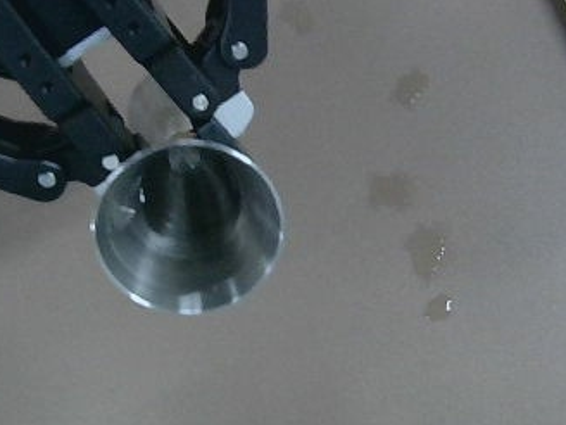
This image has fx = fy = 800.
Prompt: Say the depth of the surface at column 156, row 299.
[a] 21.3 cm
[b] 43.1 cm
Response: a

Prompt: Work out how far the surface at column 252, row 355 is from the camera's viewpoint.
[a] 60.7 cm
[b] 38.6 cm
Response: b

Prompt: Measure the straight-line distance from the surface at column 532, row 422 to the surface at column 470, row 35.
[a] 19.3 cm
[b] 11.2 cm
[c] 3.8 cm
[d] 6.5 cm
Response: a

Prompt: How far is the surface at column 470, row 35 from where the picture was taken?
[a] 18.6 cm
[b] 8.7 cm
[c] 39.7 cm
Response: c

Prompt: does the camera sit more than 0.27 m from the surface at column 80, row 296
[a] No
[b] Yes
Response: b

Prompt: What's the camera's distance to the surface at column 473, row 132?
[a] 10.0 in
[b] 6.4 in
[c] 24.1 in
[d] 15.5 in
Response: d

